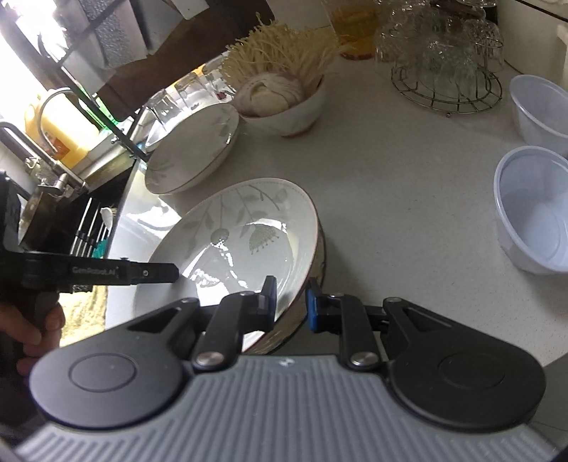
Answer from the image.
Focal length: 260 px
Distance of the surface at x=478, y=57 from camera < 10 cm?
No.
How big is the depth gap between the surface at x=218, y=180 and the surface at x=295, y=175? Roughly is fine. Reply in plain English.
5 cm farther.
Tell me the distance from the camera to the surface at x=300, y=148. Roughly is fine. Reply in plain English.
Roughly 32 cm from the viewpoint.
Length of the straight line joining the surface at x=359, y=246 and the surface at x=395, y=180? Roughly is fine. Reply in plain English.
Around 8 cm, point to point.
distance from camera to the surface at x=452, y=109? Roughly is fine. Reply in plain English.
The camera is 26 cm from the surface at x=452, y=109.
